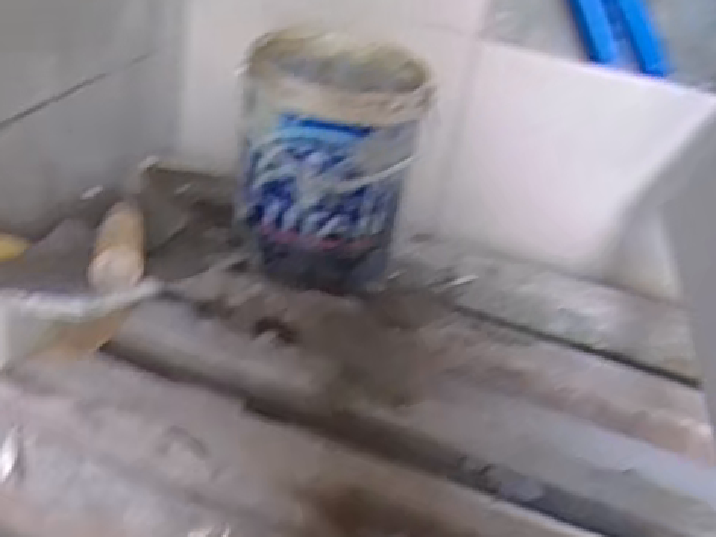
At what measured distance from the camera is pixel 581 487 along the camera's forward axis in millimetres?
767

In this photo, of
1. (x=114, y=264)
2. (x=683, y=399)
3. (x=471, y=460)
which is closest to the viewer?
(x=114, y=264)

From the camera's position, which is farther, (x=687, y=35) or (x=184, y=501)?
(x=687, y=35)

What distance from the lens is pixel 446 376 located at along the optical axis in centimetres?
89.4

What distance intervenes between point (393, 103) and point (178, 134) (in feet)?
1.60

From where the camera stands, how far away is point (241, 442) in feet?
2.25

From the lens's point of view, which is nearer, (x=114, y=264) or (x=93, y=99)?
(x=114, y=264)

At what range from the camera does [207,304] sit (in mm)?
961

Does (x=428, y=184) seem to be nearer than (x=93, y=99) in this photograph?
No

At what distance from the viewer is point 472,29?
1.09 meters

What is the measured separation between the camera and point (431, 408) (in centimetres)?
81.1

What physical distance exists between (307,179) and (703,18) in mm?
549

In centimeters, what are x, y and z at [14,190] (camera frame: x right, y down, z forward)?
(-34.3, -7.8, 94.0)

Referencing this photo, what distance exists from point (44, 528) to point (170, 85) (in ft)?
2.15

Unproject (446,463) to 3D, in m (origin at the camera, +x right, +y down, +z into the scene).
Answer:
(0.071, 0.156, 0.770)

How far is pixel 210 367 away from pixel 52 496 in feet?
0.54

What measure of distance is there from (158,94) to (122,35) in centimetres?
14.6

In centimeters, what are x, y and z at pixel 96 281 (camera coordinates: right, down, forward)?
(-18.0, 0.9, 65.0)

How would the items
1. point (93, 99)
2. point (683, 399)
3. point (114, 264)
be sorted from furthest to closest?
1. point (93, 99)
2. point (683, 399)
3. point (114, 264)

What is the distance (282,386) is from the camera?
2.603ft

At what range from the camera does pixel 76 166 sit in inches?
40.58

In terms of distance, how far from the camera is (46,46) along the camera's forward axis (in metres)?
0.90

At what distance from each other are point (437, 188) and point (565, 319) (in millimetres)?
318
